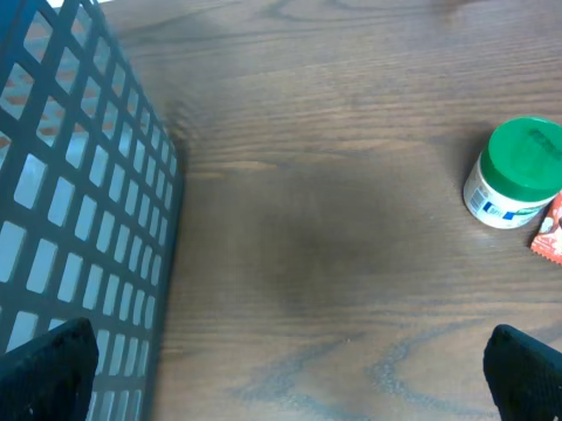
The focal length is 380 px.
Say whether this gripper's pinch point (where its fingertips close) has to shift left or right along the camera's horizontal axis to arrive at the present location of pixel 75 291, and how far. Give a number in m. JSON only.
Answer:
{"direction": "left", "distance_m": 0.120}

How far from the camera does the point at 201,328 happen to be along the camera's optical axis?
35.8 centimetres

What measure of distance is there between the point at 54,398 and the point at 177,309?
0.980 ft

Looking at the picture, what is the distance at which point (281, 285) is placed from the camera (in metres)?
0.361

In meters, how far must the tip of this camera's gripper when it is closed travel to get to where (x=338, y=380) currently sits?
0.254

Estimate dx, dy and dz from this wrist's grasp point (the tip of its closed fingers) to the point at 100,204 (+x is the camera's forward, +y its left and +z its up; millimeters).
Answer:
(154, 120, 38)

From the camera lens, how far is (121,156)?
0.908 ft

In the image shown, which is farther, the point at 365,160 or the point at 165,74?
the point at 165,74

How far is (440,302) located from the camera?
0.329 m

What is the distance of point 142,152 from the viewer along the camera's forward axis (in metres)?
0.312

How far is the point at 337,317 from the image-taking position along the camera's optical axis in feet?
1.115

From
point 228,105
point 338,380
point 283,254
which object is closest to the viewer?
point 338,380

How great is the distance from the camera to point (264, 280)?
36.6 centimetres

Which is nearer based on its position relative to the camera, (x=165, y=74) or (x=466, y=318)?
(x=466, y=318)

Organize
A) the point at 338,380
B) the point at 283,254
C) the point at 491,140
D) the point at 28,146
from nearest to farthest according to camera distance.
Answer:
the point at 28,146 → the point at 491,140 → the point at 338,380 → the point at 283,254

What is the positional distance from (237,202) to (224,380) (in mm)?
173

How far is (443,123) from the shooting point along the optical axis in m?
0.402

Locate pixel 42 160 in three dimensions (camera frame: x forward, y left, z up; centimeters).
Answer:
(19.7, 12.1, 2.5)

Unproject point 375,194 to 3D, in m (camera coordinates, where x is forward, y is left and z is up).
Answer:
(0.382, -0.096, 0.016)

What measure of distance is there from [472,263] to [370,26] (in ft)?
1.056

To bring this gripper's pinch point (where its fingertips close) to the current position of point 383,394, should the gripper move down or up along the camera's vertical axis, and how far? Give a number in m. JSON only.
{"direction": "down", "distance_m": 0.118}

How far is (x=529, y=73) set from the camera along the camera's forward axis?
1.338ft

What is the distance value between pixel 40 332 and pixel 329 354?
222mm

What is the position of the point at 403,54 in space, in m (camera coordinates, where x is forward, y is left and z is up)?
(0.450, -0.147, 0.188)

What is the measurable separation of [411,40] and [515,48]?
0.388ft

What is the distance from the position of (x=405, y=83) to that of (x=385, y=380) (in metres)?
0.317
